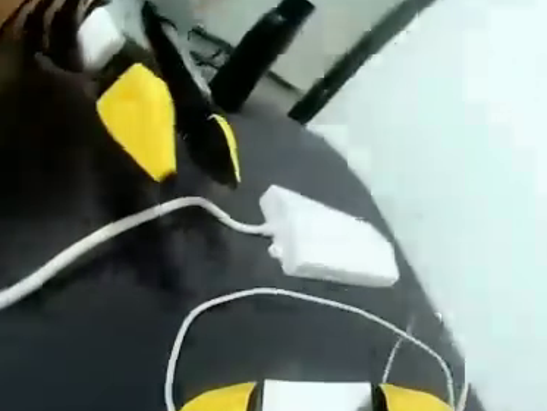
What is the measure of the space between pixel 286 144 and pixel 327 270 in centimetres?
30.5

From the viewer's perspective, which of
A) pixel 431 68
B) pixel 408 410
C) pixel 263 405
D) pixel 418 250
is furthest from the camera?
pixel 431 68

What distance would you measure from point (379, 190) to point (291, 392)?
2.136 feet

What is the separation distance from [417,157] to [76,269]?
0.67 m

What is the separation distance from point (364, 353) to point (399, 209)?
1.430 feet

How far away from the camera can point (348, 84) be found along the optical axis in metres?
0.88

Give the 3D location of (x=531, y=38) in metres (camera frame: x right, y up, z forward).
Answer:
(0.578, 0.431, 0.465)

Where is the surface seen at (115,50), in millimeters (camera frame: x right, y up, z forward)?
(-73, 70, 114)

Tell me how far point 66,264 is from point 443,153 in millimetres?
675

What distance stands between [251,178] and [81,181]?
0.21 meters

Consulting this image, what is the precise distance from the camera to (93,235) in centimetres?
15.7

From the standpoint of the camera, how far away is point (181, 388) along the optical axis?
148 mm

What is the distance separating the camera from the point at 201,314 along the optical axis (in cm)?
19.8

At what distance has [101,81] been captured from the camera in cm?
11.8

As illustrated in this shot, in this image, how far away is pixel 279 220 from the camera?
314mm

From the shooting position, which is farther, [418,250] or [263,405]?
[418,250]

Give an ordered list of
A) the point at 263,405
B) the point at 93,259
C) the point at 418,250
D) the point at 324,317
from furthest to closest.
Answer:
the point at 418,250
the point at 324,317
the point at 93,259
the point at 263,405

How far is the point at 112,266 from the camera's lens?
6.97 inches

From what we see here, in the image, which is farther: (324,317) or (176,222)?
(324,317)

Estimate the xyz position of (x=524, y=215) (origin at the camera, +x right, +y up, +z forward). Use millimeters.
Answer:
(447, -3, 427)

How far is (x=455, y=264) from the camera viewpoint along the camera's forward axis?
0.51 meters

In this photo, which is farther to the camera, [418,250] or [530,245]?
[418,250]

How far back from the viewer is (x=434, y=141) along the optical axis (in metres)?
0.62
